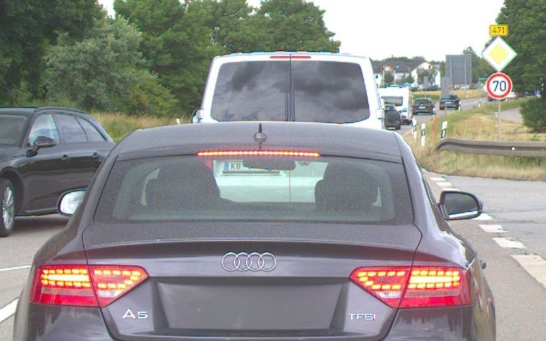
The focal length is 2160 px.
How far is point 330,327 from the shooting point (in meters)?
7.41

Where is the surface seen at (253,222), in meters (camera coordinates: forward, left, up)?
(7.70, 0.07, -0.19)

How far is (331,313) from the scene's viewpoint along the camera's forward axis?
7.43 meters

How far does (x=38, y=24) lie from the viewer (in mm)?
74268

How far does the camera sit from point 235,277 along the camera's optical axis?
292 inches

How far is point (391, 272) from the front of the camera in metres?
7.44

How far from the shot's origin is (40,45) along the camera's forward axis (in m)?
74.7

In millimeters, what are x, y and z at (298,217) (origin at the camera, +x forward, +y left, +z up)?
(7472, -88, -163)

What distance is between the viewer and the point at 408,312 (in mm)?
7412

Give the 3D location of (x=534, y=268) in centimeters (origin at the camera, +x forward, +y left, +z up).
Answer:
(1935, -235, -87)

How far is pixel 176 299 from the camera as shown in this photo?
7465mm

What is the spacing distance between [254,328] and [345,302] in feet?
1.07

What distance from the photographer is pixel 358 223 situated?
7.89 metres
